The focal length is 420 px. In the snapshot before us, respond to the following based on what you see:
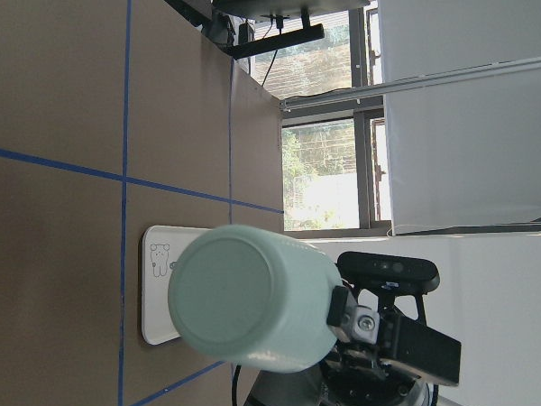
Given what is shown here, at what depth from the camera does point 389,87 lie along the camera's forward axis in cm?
136.9

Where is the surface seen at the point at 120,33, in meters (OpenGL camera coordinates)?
(-0.270, 0.305, -0.754)

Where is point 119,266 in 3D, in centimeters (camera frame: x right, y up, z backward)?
(-26.0, -11.0, -72.1)

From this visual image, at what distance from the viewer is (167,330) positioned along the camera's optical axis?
0.829 metres

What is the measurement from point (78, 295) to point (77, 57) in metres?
0.373

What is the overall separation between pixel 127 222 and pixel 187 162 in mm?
237

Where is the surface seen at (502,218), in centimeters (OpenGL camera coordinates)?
(125.0, -8.5, -225.1)

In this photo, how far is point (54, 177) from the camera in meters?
0.610

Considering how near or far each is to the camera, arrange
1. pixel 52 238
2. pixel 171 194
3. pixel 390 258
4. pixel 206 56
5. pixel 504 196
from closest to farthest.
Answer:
1. pixel 390 258
2. pixel 52 238
3. pixel 171 194
4. pixel 206 56
5. pixel 504 196

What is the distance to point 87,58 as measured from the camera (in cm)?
68.2

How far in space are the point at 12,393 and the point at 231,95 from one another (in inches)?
33.43

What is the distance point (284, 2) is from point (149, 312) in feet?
2.721

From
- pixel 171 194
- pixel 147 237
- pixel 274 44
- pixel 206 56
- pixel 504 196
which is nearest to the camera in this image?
pixel 147 237

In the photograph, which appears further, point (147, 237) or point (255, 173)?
point (255, 173)

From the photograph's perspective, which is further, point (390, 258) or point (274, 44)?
point (274, 44)

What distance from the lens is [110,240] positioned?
27.83 inches

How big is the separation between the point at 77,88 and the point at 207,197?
0.414 meters

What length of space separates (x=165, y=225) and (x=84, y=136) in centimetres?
25.0

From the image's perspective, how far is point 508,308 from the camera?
6.806 ft

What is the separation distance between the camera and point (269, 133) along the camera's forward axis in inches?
54.34

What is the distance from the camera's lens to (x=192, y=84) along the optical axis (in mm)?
968

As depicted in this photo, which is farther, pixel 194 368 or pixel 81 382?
pixel 194 368

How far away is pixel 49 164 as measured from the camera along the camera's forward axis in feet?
1.980
